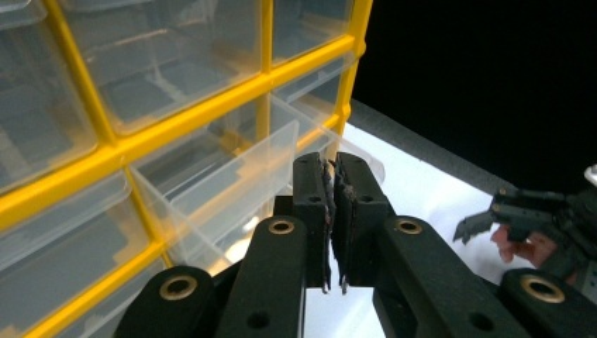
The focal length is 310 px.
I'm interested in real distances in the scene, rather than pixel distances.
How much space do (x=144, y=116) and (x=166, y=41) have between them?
0.044 m

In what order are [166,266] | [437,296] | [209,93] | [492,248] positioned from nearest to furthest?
[437,296]
[209,93]
[166,266]
[492,248]

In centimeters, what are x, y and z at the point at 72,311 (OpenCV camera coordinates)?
(-14.7, 9.3, 19.6)

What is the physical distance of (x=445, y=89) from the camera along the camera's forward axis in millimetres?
1225

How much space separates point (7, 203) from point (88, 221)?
1.69 inches

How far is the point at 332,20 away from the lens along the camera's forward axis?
0.279 meters

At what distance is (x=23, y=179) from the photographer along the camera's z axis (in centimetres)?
14.4

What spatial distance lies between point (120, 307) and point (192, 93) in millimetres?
165

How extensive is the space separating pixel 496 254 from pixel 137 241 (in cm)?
41.4

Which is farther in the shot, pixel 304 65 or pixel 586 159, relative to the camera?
pixel 586 159

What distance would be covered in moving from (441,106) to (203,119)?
1.279 metres

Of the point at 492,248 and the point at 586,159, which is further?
the point at 586,159

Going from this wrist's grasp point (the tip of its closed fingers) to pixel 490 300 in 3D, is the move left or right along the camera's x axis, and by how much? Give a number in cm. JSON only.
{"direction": "right", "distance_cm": 2.4}

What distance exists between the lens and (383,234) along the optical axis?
0.074 m

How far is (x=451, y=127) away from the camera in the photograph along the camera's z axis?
1.291 meters

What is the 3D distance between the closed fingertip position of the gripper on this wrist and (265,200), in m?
0.153

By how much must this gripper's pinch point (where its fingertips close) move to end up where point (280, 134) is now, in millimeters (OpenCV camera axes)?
(-23, -33, 114)

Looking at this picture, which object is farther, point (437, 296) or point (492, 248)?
point (492, 248)

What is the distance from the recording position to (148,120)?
18.0 cm

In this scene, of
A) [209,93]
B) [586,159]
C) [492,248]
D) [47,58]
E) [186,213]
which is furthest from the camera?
[586,159]

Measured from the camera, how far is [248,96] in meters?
0.230

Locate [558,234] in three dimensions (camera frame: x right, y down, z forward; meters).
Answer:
(0.231, 0.058, 0.270)

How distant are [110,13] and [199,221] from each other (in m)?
0.124

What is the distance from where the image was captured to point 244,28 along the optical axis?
0.666ft

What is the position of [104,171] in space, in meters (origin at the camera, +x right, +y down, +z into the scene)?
(-0.106, 0.001, 0.166)

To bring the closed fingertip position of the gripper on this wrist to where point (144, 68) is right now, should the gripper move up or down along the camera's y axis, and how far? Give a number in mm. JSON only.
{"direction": "up", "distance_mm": 62}

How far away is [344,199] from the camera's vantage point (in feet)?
0.284
